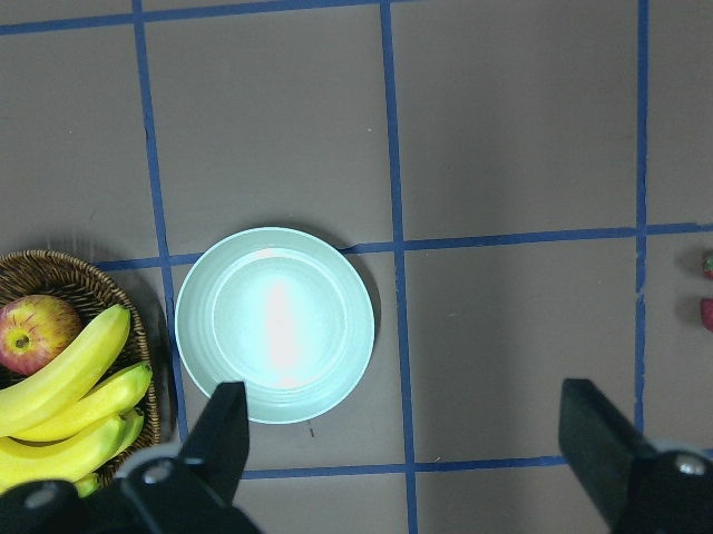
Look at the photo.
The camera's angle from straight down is 8 degrees.
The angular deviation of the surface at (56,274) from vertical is 56 degrees.
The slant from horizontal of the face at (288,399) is 22 degrees.
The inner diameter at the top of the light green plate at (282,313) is 185 millimeters.
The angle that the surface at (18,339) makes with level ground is 6 degrees.
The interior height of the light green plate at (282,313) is 16 millimeters.
